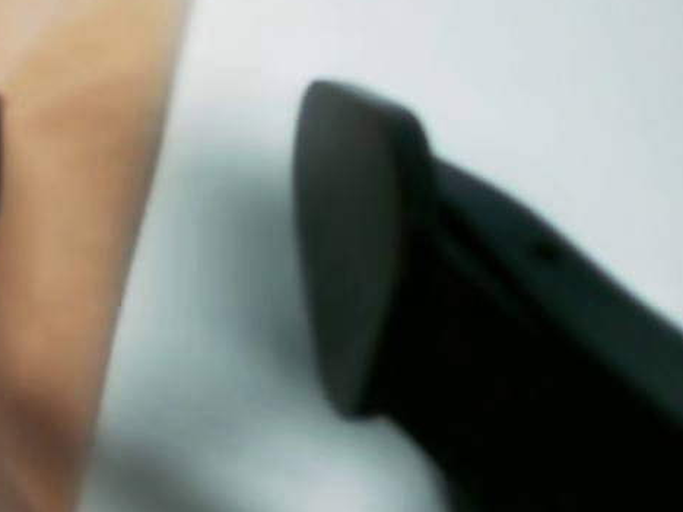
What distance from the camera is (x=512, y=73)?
0.433 feet

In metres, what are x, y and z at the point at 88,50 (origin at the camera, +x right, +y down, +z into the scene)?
(-0.042, -0.034, 0.126)

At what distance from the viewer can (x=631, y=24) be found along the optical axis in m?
0.13

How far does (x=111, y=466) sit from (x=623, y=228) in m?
0.09

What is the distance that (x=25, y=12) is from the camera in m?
0.13

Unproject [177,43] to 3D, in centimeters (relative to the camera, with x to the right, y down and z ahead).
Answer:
(-2.7, -3.6, 13.0)

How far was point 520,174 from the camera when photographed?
13.1 cm

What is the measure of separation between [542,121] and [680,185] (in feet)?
0.07

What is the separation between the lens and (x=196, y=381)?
0.421 feet

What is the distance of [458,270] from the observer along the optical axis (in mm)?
81

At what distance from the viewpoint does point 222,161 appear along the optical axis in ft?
0.43

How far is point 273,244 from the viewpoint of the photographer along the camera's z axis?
130 mm

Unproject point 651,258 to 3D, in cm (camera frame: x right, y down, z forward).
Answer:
(4.2, 0.0, 13.0)

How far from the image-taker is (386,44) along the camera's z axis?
132 millimetres

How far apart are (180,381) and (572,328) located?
7.2 centimetres
